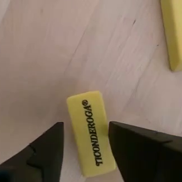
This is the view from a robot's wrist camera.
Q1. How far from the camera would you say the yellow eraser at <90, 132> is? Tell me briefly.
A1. I'd estimate 11 cm.

